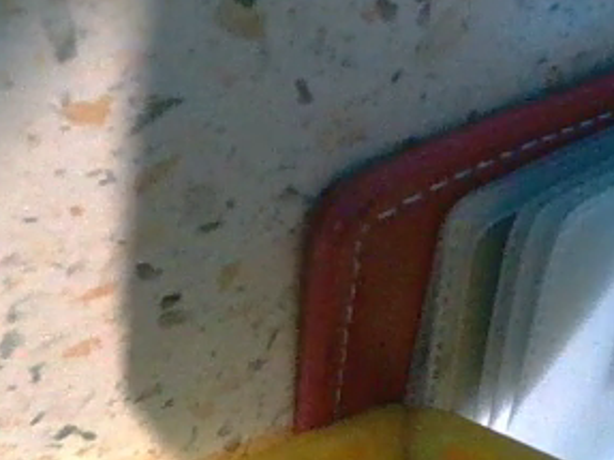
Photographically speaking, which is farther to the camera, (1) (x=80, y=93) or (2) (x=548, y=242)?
(2) (x=548, y=242)

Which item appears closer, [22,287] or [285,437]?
[22,287]

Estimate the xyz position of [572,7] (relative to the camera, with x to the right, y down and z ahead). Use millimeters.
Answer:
(25, -21, 76)

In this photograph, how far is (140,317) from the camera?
65mm

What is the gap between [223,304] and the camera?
0.070 metres

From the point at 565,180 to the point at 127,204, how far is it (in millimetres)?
45

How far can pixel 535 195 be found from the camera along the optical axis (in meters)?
0.079

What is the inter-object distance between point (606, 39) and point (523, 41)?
0.015m

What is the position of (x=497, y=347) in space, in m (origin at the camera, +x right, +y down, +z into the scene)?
(0.020, 0.012, 0.088)

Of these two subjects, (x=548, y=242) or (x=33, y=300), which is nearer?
(x=33, y=300)

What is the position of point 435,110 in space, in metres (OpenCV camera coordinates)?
(0.011, -0.011, 0.072)

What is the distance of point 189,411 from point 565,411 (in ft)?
0.180

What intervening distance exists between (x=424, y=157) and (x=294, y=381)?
26 mm

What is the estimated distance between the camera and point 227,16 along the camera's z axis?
54mm

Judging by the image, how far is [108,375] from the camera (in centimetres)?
6.6

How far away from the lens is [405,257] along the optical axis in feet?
0.248

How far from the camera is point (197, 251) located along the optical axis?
0.064 metres

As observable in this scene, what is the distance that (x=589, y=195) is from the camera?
0.081 metres

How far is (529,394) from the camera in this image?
3.81 inches

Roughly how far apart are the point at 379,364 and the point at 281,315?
1.4cm

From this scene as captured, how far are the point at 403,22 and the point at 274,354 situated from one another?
0.033 meters
